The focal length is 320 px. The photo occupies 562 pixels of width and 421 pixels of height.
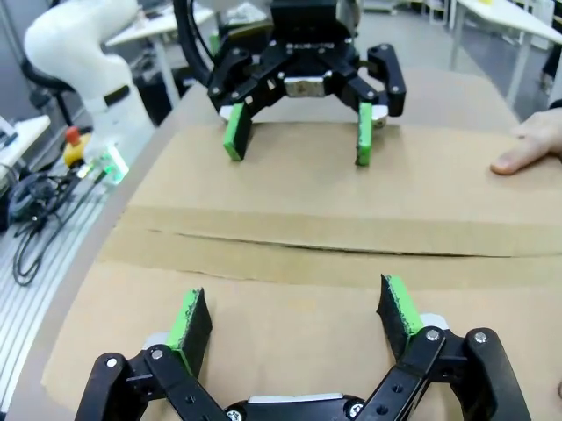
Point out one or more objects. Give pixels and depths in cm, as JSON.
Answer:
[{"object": "box", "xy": [307, 202], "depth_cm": 18.6}]

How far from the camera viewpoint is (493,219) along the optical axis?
0.155 m

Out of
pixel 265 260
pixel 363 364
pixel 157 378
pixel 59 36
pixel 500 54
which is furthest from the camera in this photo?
pixel 500 54

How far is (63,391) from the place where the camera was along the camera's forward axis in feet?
0.375

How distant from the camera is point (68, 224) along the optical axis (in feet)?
1.814

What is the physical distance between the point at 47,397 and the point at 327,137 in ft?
1.133

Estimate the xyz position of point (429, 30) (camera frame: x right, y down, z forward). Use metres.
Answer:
(1.889, -2.394, 3.288)

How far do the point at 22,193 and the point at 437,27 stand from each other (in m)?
4.615

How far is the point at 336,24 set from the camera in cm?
20.7

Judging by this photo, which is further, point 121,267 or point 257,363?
point 121,267

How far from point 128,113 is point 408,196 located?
0.548m

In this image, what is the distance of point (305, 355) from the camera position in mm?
123

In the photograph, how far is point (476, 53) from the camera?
2.776 m

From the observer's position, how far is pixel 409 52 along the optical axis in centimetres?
272.9

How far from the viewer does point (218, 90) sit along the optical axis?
227mm

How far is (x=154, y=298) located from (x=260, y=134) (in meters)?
0.153

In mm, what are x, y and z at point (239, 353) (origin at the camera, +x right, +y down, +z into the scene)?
(-18, 58, 126)

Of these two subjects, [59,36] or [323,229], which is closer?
[323,229]
